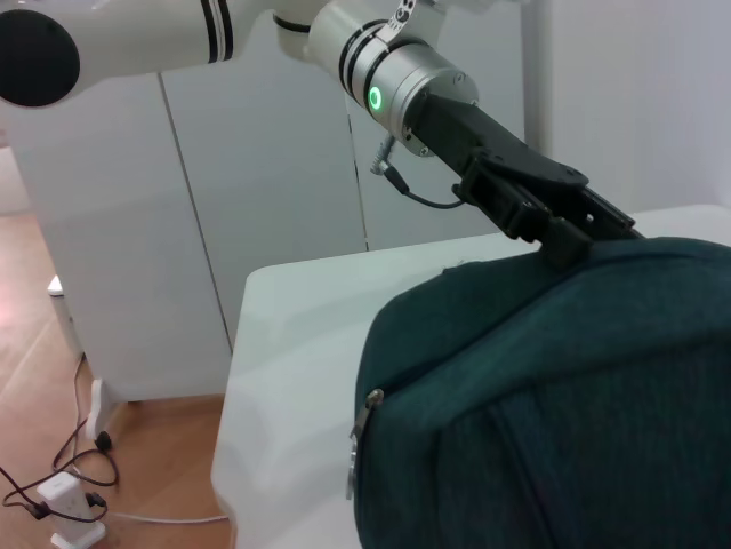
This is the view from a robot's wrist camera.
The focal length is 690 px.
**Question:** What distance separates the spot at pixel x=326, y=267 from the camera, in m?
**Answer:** 0.818 meters

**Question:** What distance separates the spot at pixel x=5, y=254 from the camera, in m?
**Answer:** 2.802 meters

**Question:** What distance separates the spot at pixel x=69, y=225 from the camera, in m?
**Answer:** 1.507 meters

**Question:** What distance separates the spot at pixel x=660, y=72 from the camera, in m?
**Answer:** 0.889 meters

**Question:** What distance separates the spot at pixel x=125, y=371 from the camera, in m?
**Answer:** 1.689 meters

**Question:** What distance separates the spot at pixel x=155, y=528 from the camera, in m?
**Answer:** 1.415 meters

